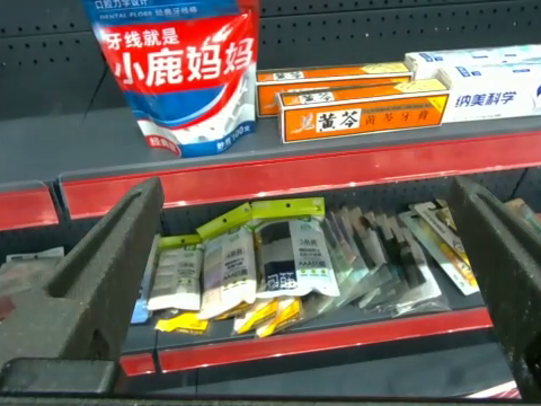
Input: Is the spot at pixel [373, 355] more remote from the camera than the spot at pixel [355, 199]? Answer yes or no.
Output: yes
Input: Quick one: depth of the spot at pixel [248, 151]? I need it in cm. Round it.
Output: ~39 cm
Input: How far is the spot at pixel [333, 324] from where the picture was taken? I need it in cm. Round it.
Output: ~69 cm
